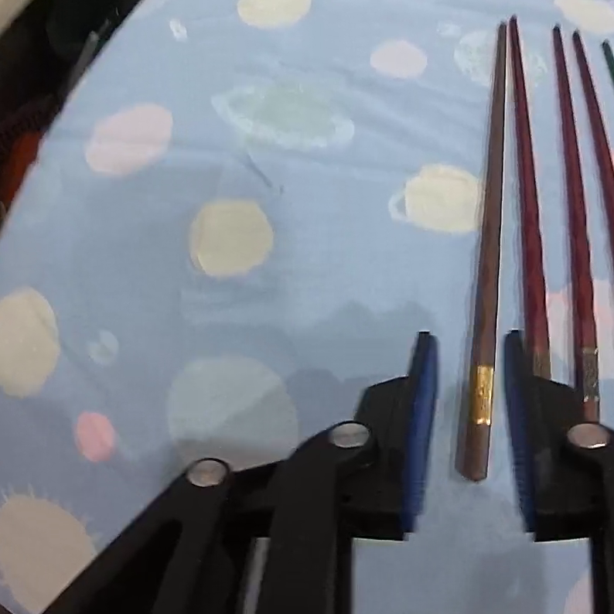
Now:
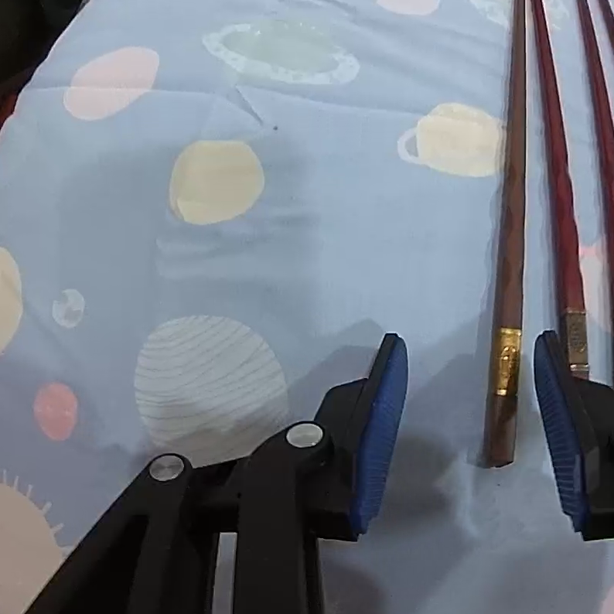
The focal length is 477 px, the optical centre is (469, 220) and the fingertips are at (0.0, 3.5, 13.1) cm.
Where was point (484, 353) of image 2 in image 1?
[462, 386]
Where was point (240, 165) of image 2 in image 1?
[251, 222]
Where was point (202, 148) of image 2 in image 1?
[217, 206]
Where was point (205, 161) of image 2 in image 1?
[220, 217]
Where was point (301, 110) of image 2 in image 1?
[304, 171]
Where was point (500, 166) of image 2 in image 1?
[479, 223]
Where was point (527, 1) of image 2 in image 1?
[508, 58]
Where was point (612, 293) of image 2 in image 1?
[575, 334]
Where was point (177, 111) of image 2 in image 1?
[192, 171]
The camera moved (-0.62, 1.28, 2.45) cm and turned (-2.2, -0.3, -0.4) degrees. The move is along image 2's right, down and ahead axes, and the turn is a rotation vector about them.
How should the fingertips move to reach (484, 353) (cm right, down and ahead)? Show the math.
Match in image 1: (462, 386)
Lens distortion: small
With the camera's turn undone = (462, 386) rotated by (2.2, 0.3, 0.4) degrees = (463, 366)
Disparity in x = 463 - 484 = -21 px
Pixels from centre = 463 - 469 = -6 px
Depth = (focal length * move right - pixels from centre * move ahead) / disparity = (477 * (-0.62) - (-6) * 2.45) / (-21) = (-295.74 - (-14.7)) / (-21) = -281.04 / (-21) = 13.4 cm
Right of the camera = (x - centre x) * depth / focal length = (484 - 469) * 13.4 / 477 = 0.4 cm
Down from the camera = (y - centre y) * depth / focal length = (353 - 220) * 13.4 / 477 = 3.7 cm
Offset = (right, down, depth) - fingertips = (0.4, 3.7, 13.4) - (0.0, 3.5, 13.1) = (0.4, 0.2, 0.3) cm
Would the fingertips close on that exact spot? yes
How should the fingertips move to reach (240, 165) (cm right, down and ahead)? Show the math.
Match in image 1: (251, 222)
Lens distortion: too large to triangulate
Depth by eye: about 14.8 cm
Right of the camera: about -7.8 cm
Down from the camera: about -1.9 cm
Offset = (right, down, depth) - fingertips = (-7.8, -1.9, 14.8) - (0.0, 3.5, 13.1) = (-7.8, -5.4, 1.7) cm
Would the fingertips close on that exact spot? no
